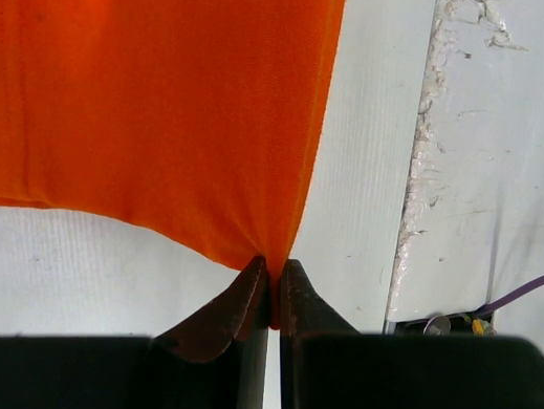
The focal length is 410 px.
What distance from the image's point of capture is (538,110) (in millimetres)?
325

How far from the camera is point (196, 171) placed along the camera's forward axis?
0.209 meters

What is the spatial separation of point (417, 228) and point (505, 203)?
3.64 inches

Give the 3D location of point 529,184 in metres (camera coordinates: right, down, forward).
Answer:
(0.224, -0.018, 0.344)

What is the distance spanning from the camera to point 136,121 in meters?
0.212

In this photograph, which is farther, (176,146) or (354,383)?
(176,146)

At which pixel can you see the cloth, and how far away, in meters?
(150, 99), 0.209 meters

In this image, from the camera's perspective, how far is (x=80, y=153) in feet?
0.704

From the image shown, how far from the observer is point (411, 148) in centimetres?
29.4

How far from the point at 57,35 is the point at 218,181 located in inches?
4.00

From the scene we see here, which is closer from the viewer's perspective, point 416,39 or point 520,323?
point 416,39

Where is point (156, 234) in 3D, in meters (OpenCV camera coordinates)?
(-0.069, 0.018, 0.249)

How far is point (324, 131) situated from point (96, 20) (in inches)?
5.56

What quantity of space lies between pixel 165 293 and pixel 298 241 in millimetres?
94

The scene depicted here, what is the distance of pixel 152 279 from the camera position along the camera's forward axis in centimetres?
25.6

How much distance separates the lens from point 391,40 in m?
0.268

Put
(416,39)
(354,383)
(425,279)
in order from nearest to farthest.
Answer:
(354,383) < (416,39) < (425,279)

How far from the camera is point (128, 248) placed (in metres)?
0.246
